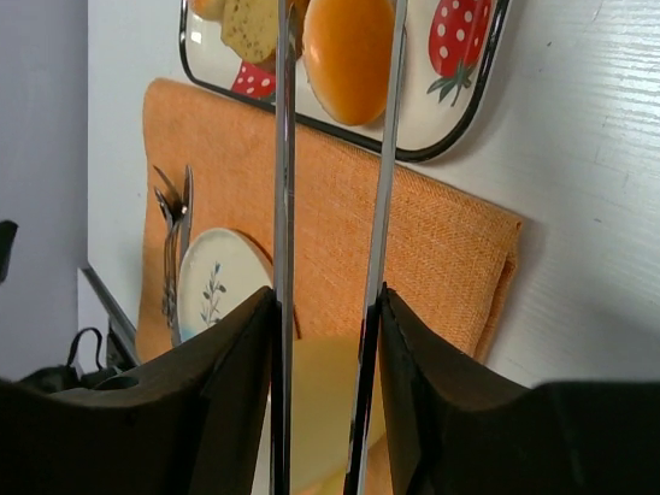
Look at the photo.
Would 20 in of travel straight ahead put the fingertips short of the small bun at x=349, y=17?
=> No
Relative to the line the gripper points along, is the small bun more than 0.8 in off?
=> No
